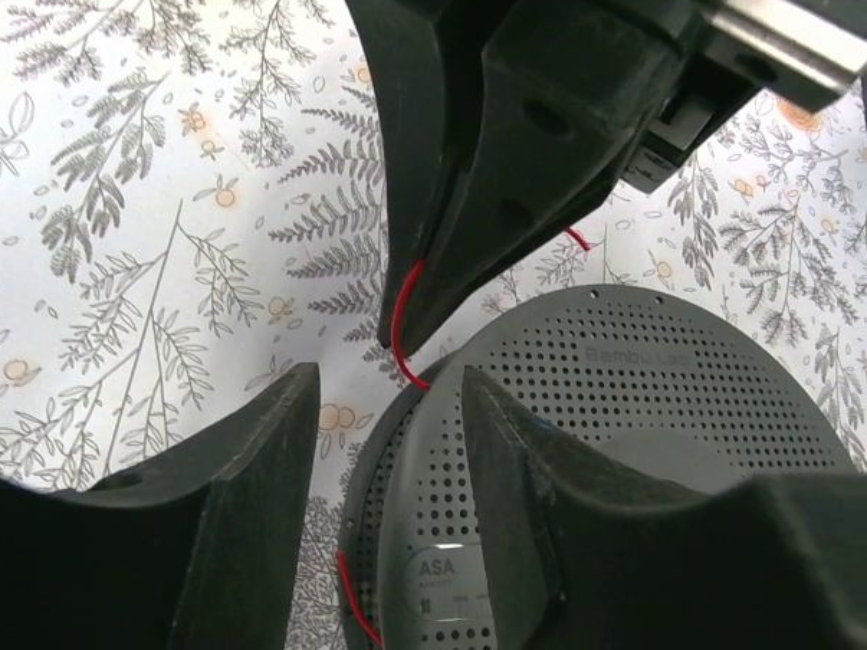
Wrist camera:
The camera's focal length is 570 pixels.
do i go right to grab the black perforated spool at (634, 370)? Reply YES or NO.
YES.
tcp to the black perforated spool at (634, 370) along the approach axis, how far
Reply in plain English.
For the fingertips to be even with the black perforated spool at (634, 370), the arm must advance 3cm.
